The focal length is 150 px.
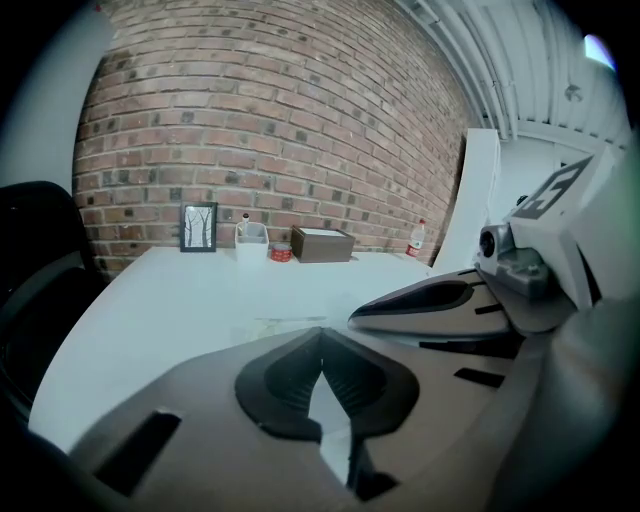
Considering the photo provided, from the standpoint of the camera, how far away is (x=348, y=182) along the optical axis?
1.871 feet

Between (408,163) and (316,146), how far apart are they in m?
0.540

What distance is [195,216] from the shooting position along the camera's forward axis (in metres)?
0.368

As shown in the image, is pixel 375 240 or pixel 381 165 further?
pixel 375 240

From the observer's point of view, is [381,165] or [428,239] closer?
[381,165]

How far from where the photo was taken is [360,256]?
65.7cm

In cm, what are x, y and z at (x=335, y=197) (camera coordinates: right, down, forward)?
(6.0, -22.5, 57.4)

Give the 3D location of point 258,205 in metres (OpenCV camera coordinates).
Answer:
(-0.203, -0.160, 0.462)

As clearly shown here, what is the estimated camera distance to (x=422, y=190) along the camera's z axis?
80.5 cm

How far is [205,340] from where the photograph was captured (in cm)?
17.1

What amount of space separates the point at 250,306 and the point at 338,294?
0.658 feet

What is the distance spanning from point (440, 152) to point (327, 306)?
123.7cm

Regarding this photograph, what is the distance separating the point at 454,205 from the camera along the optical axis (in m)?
1.113

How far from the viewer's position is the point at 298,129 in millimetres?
411

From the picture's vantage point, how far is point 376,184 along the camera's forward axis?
63.4 centimetres

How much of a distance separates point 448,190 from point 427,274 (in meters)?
0.908

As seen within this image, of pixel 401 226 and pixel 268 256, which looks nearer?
pixel 268 256
